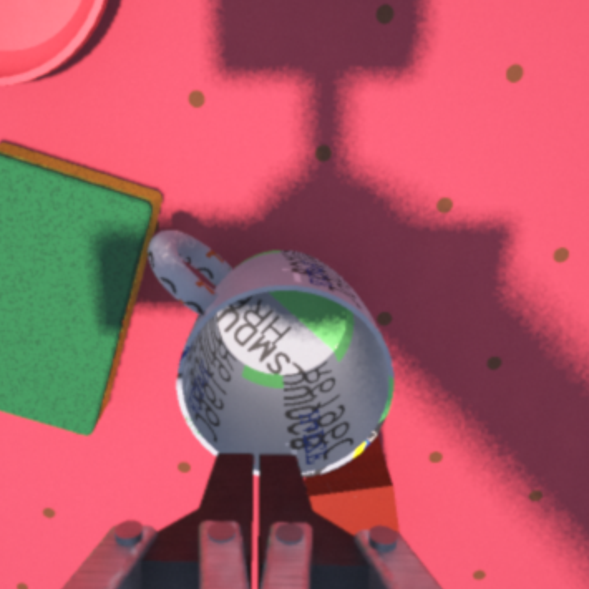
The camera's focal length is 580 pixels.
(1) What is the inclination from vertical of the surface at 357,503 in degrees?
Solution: 90°
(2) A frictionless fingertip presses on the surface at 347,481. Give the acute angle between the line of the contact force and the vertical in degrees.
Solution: 90°
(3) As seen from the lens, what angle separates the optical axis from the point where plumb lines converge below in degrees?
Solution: 20°
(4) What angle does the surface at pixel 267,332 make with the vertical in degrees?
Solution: 90°
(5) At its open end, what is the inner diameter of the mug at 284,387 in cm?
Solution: 6.9 centimeters
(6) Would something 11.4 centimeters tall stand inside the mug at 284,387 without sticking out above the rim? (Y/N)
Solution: N
